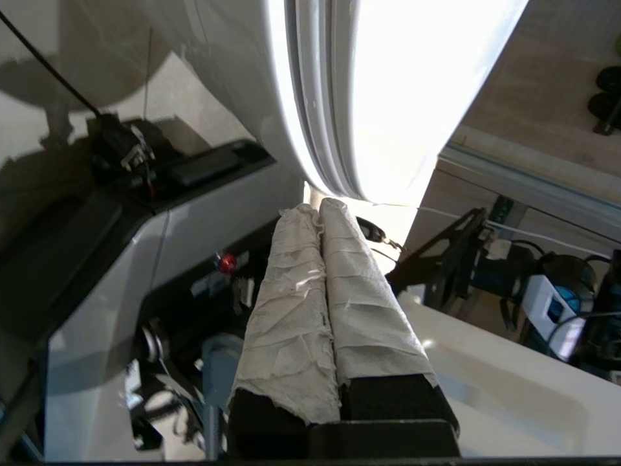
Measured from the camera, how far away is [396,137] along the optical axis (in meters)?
0.276

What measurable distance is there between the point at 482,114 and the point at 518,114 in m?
0.126

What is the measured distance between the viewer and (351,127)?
21.6 cm

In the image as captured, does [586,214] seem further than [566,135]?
No

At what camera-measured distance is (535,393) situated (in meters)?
0.395

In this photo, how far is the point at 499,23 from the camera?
1.067 feet

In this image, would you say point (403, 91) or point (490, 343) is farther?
point (490, 343)

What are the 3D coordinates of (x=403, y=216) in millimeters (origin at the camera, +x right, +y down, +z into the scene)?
(297, -53, 1392)

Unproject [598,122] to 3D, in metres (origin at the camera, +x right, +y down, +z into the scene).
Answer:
(1.016, -0.391, 1.573)

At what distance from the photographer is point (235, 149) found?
539 mm

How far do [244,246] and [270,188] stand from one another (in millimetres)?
86

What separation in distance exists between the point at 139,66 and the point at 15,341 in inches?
15.63

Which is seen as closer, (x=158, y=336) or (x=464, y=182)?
(x=158, y=336)

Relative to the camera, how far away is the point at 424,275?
1.793 feet

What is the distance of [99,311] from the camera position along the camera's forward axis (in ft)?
1.302

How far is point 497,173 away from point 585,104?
23.88 inches

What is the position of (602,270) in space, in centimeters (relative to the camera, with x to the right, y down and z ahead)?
(42.8, 5.5, 65.0)

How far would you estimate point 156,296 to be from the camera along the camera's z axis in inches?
17.91

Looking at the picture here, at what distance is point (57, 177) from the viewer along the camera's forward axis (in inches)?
21.67

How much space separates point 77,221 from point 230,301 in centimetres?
27.1

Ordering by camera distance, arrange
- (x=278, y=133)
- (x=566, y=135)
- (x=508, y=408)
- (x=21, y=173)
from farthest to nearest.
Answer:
(x=566, y=135) > (x=21, y=173) > (x=508, y=408) > (x=278, y=133)

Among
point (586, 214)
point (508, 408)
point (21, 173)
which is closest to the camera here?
point (508, 408)

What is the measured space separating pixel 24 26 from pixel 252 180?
11.98 inches
